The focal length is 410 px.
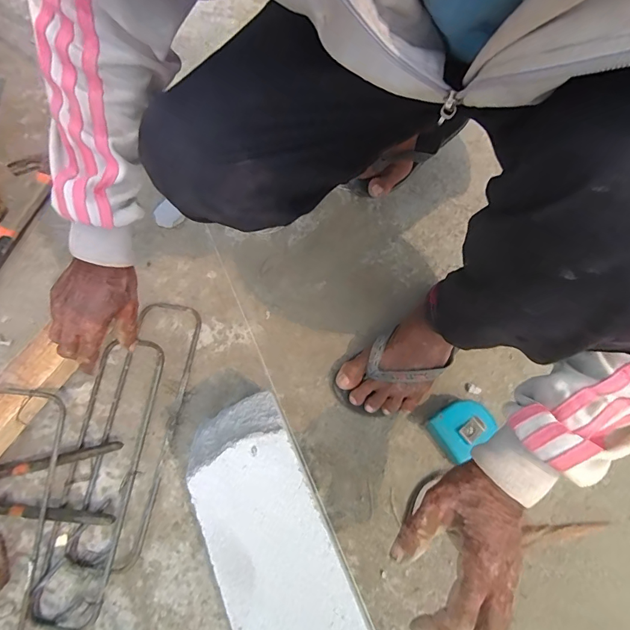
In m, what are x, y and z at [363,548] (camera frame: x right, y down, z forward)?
(0.061, 0.296, 0.537)

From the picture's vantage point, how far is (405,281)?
2.124 ft

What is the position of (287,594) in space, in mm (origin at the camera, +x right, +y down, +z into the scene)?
(-22, 226, 342)

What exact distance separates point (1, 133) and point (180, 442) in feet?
2.062

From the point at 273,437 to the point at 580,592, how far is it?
460 millimetres

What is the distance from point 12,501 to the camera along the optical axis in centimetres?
54.0

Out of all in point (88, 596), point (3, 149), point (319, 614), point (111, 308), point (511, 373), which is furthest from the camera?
point (3, 149)

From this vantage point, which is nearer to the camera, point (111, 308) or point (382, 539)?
point (111, 308)

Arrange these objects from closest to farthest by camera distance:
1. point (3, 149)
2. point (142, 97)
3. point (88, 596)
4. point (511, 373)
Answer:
point (142, 97) → point (88, 596) → point (511, 373) → point (3, 149)

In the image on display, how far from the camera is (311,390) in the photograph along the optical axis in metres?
0.595

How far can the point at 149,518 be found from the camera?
0.535 meters

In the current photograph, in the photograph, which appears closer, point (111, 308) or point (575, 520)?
point (111, 308)

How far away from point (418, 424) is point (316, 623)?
0.967 feet

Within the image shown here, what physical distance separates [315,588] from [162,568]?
278 millimetres

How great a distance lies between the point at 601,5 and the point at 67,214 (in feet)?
1.413

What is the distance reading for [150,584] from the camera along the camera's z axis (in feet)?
1.699

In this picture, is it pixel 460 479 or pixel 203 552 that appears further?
pixel 203 552

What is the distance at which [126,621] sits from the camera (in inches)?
19.91

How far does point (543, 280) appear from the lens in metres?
0.210

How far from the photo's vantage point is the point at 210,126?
12.67 inches

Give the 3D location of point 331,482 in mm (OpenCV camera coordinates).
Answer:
(22, 222, 557)

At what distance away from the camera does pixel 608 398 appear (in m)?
0.321
